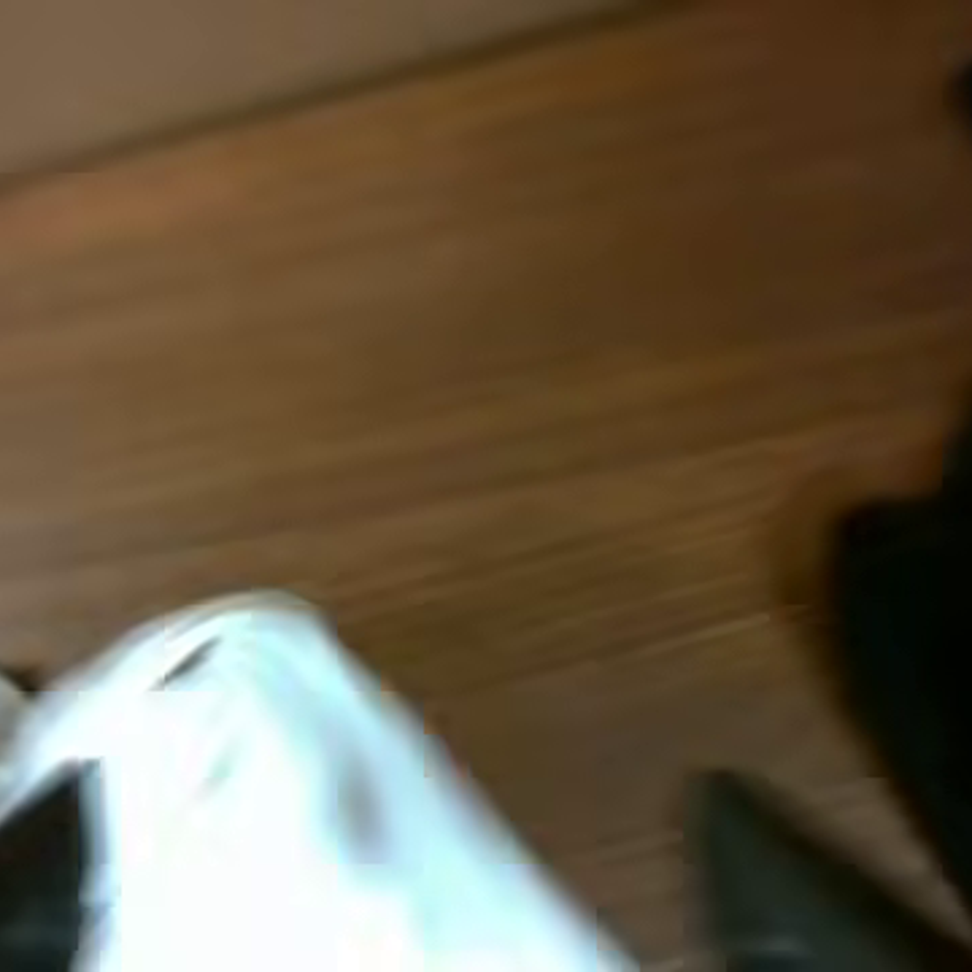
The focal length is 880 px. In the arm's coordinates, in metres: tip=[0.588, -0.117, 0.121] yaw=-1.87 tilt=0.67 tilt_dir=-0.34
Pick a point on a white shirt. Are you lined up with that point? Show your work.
White shirt: pixel (265, 730)
Where the gripper would land if lowered straight down: (401, 747)
Offset right in the picture ≈ -0.032 m
Offset up in the picture ≈ 0.004 m
Picture right, in the arm's axes = (cos(yaw), sin(yaw)) = (cos(-1.87), sin(-1.87)) = (-0.295, -0.956)
Picture up, in the arm's axes = (-sin(yaw), cos(yaw)) = (0.956, -0.295)
Move = offset right * picture right + offset up * picture up = -0.032 * (-0.295, -0.956) + 0.004 * (0.956, -0.295) = (0.013, 0.029) m
Target = tip + move = (0.588, -0.117) + (0.013, 0.029) = (0.601, -0.088) m
Distance to move = sqrt(0.013^2 + 0.029^2) = 0.032 m
Lined up (within 0.02 m)? 0.032 >= 0.02, so no
